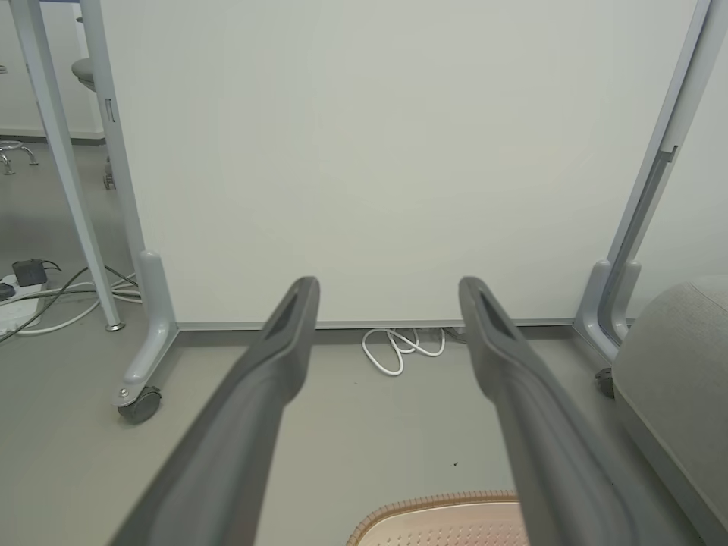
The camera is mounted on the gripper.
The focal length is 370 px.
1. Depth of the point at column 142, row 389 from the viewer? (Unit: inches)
26.5 inches
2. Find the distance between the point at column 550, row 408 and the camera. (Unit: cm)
5.9 centimeters
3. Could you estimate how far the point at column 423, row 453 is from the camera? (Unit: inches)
25.1 inches
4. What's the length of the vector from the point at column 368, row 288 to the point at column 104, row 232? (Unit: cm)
118.2 centimeters
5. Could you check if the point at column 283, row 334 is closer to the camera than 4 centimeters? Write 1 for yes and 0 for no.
0
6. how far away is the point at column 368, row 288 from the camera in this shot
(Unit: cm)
79.5 centimeters
